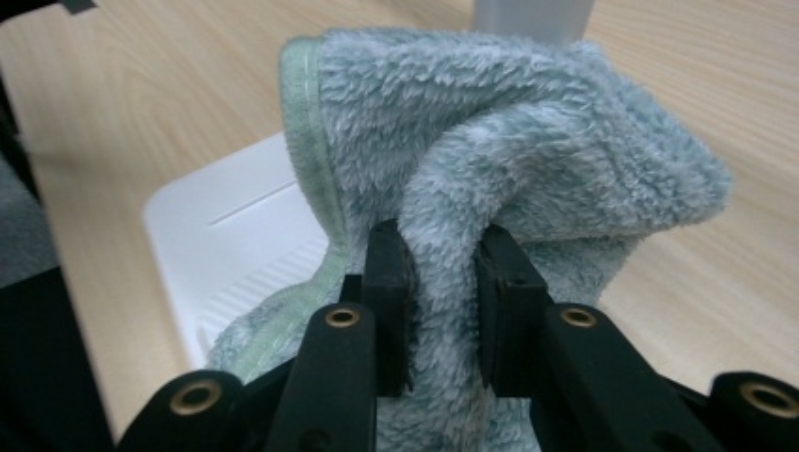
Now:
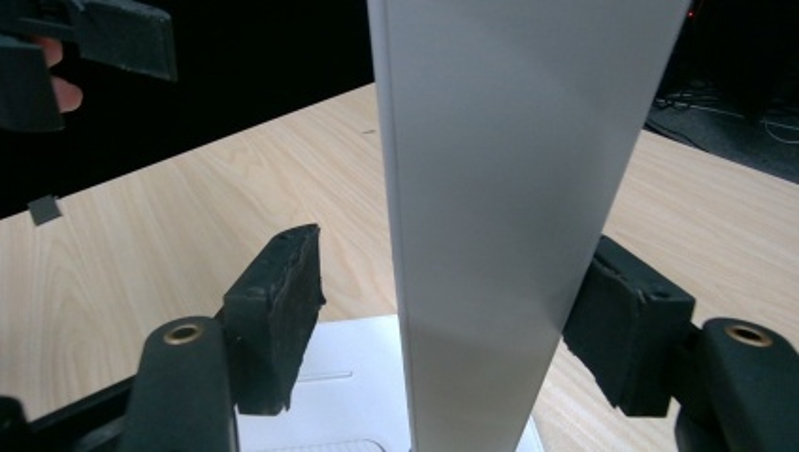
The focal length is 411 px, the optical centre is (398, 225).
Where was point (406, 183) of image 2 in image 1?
moved
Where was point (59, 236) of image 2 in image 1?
[100, 23]
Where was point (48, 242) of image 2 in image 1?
[89, 28]
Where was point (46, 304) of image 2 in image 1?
[106, 76]
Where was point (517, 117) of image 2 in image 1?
out of view
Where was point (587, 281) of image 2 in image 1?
on the gripper
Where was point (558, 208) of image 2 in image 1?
out of view
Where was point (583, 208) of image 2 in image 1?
moved
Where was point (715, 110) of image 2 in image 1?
out of view
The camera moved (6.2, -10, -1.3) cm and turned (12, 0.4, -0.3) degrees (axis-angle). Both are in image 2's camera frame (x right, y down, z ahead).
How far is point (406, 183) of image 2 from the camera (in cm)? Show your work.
Same point in image 1: it moved, so can't triangulate
Depth by eye: about 6.2 cm
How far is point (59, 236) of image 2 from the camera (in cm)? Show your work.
Same point in image 1: (100, 23)
Lens distortion: small
Corrected for the turn = (100, 23) rotated by (-12, -0.4, 0.3) degrees = (119, 119)
Disparity in y = 119 - 236 = -117 px
Pixels from centre = 119 - 225 = -106 px
Depth = (focal length * move down - pixels from centre * move ahead) / disparity = (411 * (-10) - (-106) * (-1.3)) / (-117) = (-4110 - 137.8) / (-117) = -4247.8 / (-117) = 36.3 cm
